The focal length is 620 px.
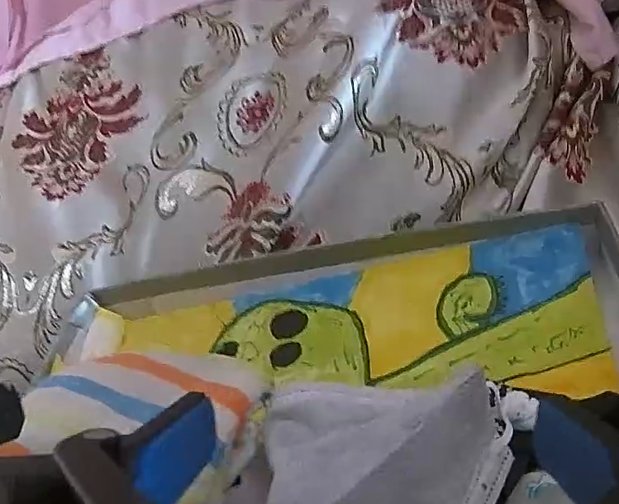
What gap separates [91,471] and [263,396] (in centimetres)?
15.9

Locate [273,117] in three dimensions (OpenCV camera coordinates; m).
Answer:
(-0.029, -0.105, 0.470)

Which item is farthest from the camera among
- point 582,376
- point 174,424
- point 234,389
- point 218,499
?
point 582,376

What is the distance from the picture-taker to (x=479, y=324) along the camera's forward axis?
0.321m

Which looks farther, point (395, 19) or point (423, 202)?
point (395, 19)

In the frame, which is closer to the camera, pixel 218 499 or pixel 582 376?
pixel 218 499

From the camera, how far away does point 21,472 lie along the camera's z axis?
8.0 centimetres

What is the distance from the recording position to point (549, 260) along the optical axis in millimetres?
326

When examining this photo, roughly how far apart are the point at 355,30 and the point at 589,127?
20.0 cm

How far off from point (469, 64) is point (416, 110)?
0.059 meters

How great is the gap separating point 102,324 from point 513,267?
279mm

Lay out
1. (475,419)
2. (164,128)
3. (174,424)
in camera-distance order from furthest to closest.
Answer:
(164,128)
(475,419)
(174,424)

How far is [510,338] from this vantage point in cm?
30.5

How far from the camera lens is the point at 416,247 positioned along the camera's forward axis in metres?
0.366

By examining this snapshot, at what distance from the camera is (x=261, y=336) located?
1.227 ft

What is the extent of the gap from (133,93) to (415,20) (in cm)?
26.6

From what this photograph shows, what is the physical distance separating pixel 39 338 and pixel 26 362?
2.2cm

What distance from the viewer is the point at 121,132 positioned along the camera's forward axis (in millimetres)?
528

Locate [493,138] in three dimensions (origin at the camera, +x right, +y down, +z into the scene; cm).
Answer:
(13.0, -8.1, 41.7)

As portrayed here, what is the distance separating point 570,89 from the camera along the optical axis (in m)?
0.442

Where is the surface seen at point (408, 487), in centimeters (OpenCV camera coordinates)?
(2.9, 7.2, 17.7)

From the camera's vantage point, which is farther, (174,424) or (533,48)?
(533,48)

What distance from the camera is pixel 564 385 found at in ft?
0.888
